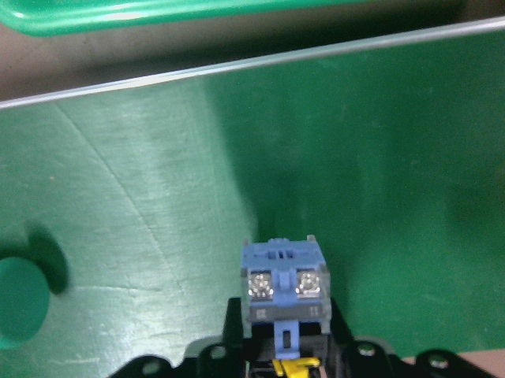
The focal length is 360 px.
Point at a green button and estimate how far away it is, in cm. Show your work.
Pixel: (24, 283)
Edge pixels: (24, 259), (24, 341)
Apparent size = 341 - 259 = 82 px
Real size ≈ 3.9 cm
Distance = focal length × real size / apparent size = 360 × 3.9 / 82 = 17.1 cm
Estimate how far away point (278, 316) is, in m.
0.117
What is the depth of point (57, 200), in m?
0.160
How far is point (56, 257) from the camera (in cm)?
17.2
